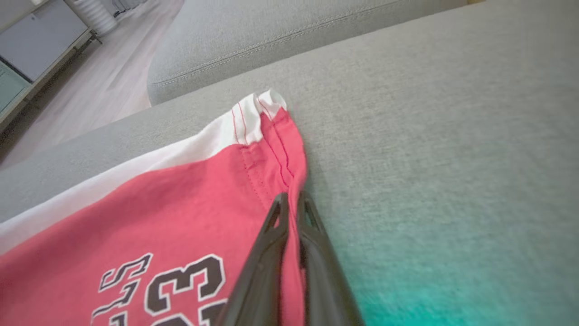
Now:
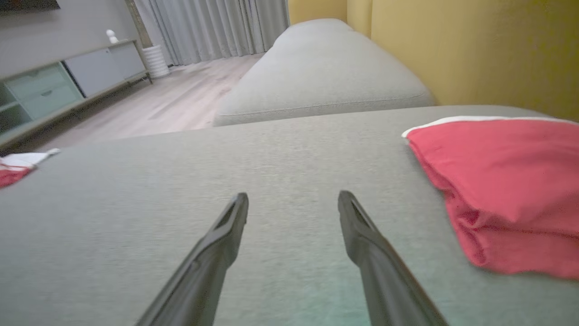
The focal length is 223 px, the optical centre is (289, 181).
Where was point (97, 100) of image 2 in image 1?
[50, 80]
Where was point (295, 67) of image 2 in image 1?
out of view
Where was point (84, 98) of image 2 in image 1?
[31, 84]
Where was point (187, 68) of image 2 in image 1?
[135, 12]
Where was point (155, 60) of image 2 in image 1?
[94, 12]
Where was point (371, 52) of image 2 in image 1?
out of view
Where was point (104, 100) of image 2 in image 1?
[57, 78]
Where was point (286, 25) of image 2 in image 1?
out of view
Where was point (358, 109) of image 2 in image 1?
[348, 29]
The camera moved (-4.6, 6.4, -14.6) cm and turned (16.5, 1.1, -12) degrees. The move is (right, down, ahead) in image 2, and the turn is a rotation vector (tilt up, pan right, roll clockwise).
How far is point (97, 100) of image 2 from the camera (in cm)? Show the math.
In image 1: (50, 80)
Lens distortion: too large to triangulate
Depth by eye: about 244.7 cm
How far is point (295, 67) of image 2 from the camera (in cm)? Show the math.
In image 1: out of view, so can't triangulate
Depth by eye: about 67.7 cm
